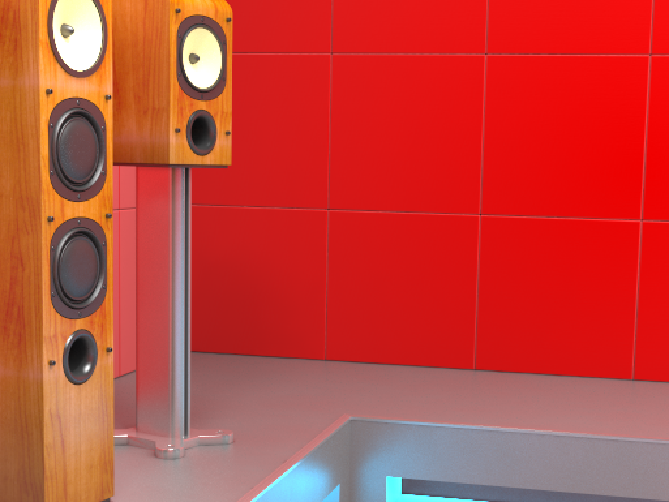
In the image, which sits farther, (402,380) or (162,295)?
(402,380)

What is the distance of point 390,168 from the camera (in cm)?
373

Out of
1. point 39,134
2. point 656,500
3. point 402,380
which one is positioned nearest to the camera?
point 39,134

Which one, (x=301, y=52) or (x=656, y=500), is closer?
(x=656, y=500)

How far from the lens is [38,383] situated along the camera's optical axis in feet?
6.61

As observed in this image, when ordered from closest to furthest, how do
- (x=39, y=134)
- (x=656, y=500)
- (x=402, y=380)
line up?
(x=39, y=134)
(x=656, y=500)
(x=402, y=380)

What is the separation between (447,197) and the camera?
369 centimetres

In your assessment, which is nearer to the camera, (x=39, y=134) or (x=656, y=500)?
(x=39, y=134)

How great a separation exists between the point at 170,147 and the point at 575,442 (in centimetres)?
123

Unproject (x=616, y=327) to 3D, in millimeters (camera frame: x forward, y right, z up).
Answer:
(3573, 880, -240)

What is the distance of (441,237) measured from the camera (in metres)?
3.70

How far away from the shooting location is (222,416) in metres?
2.97

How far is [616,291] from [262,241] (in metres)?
1.16

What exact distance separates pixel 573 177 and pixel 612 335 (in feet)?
1.66

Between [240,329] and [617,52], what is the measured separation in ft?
4.95

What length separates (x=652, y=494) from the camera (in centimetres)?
280

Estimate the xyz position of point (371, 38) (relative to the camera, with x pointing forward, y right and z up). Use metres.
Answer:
(3.71, 0.12, 0.67)

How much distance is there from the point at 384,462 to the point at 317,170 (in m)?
1.17

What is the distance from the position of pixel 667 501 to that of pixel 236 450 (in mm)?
1173

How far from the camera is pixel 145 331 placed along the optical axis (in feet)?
8.73

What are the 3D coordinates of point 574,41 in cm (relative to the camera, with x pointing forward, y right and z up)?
(355, 74, 64)

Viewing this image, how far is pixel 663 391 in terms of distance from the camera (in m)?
3.40

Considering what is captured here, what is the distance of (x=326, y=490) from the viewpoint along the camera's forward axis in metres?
2.78
